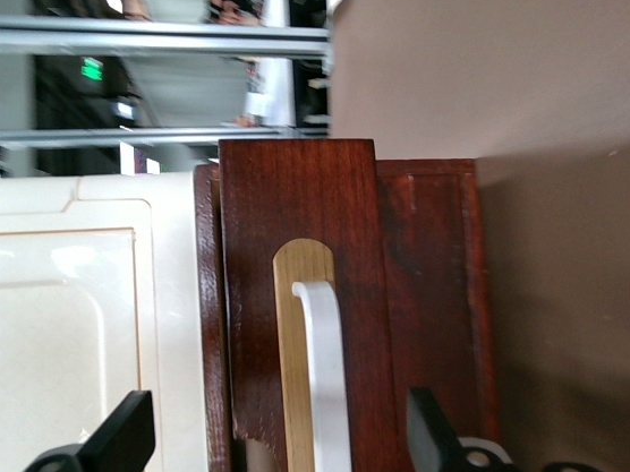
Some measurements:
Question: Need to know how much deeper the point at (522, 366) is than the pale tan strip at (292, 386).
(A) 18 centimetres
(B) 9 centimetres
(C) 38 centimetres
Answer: (B) 9 centimetres

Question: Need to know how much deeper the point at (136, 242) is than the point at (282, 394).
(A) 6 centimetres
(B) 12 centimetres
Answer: (A) 6 centimetres

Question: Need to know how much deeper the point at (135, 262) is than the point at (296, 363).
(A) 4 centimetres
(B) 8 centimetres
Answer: (B) 8 centimetres

